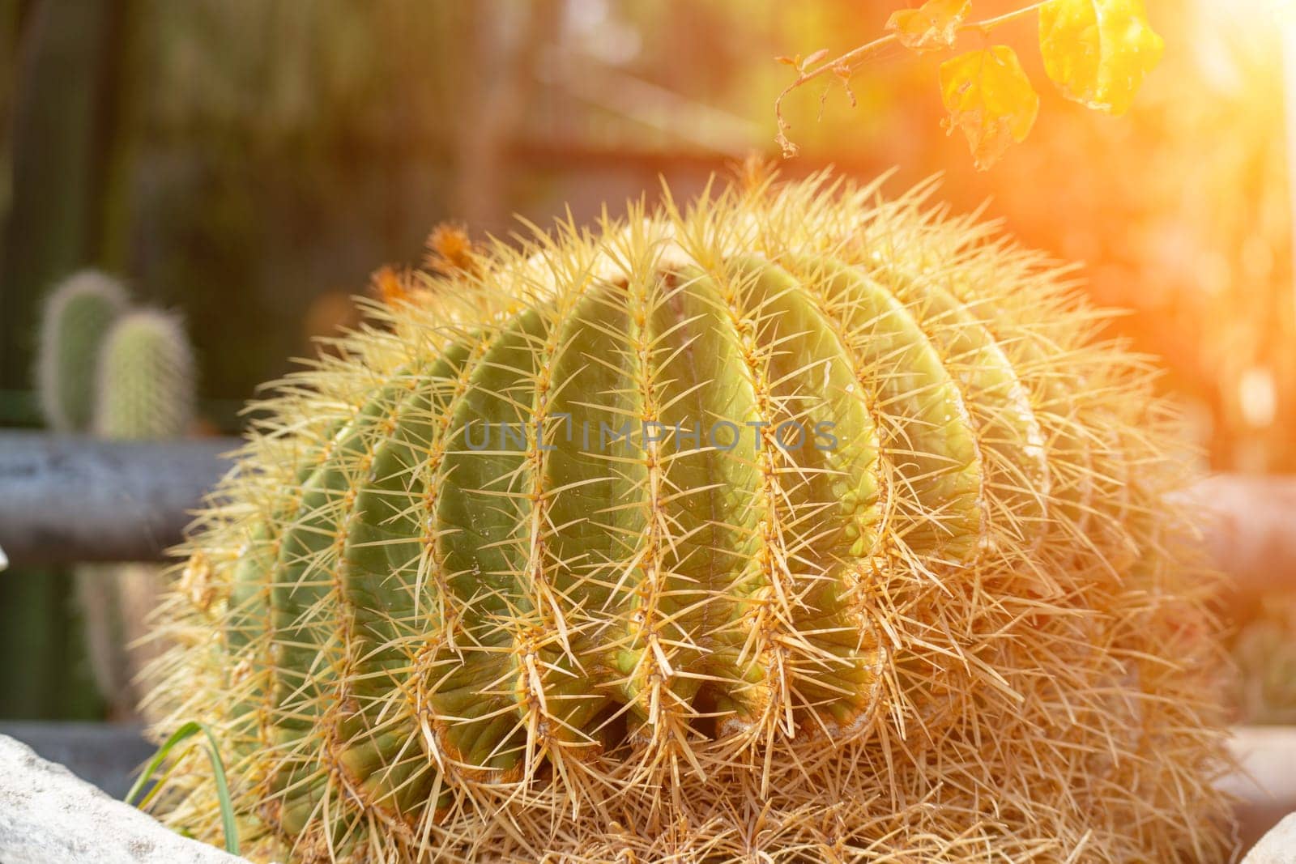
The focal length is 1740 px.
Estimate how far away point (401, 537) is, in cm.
93.6
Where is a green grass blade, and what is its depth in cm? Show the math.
Pixel: (215, 772)
Opposite edges: (164, 744), (237, 853)
Span in the image = √((237 - 164)² + (853 - 744)²) = 131 px
True span ≈ 7.1 cm
Distance from the camera = focal length × true span / span in the image = 1740 × 7.1 / 131 = 94.3 cm
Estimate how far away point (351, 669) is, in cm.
92.5
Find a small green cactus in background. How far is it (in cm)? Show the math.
Pixel: (116, 403)
Opposite edges: (104, 274), (123, 714)
Span in the image = √((123 - 104)² + (714 - 274)²) = 440 px
True span ≈ 41.7 cm
Distance from the camera = focal length × true span / span in the image = 1740 × 41.7 / 440 = 164.9 cm
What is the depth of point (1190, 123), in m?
1.880
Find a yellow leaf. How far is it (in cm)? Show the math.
Pixel: (988, 101)
Opposite edges: (978, 51), (998, 158)
Span in the image = √((998 - 978)² + (158 - 51)²) = 109 px
True span ≈ 5.9 cm
Distance from the camera = focal length × true span / span in the image = 1740 × 5.9 / 109 = 94.2 cm
